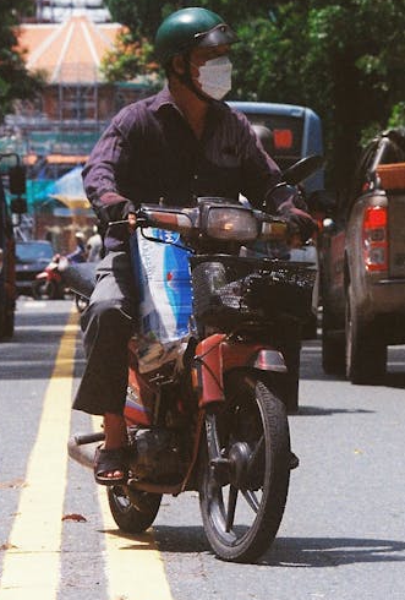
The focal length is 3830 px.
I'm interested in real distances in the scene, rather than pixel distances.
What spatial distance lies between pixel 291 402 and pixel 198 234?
64 cm

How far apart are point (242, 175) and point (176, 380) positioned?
70 centimetres

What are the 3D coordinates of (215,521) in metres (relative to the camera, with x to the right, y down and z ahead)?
(0.04, 0.69, 11.99)

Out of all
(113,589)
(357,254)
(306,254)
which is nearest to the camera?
(113,589)

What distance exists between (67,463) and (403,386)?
9.33m

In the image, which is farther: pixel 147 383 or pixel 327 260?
pixel 327 260

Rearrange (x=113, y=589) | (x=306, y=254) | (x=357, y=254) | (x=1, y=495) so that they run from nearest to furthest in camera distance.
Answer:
(x=113, y=589)
(x=1, y=495)
(x=357, y=254)
(x=306, y=254)

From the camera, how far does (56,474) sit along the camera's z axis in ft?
54.2

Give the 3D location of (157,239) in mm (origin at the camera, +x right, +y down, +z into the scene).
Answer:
(-139, -186, 11765)

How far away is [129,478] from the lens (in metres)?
12.6

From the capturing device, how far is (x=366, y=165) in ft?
92.1

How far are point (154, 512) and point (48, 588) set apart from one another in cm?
209

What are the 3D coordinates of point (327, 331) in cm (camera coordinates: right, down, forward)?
(97, 24, 2961)

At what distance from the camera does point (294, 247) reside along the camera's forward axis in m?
11.7

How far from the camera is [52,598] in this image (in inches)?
421

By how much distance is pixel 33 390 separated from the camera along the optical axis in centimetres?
2578

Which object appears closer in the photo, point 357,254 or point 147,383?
point 147,383

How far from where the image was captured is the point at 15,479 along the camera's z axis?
1624cm

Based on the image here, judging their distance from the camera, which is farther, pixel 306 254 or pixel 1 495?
pixel 306 254

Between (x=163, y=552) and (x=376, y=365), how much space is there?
1467cm

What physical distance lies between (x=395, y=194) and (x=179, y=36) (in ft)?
46.7

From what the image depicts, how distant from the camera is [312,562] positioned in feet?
38.9

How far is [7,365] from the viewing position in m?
31.0
